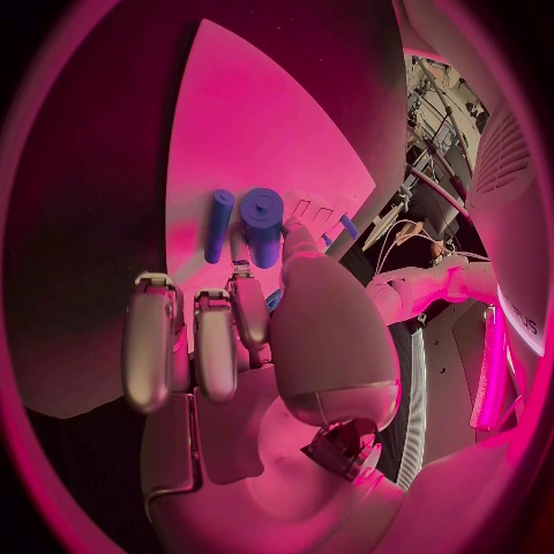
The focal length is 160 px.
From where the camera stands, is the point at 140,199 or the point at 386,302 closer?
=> the point at 140,199
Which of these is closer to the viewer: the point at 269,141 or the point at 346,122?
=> the point at 269,141
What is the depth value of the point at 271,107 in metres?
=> 0.075 m
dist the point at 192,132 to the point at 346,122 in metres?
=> 0.143 m
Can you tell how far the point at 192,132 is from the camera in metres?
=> 0.060 m
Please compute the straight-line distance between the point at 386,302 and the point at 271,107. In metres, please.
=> 0.399 m
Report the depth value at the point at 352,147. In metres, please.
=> 0.148 m
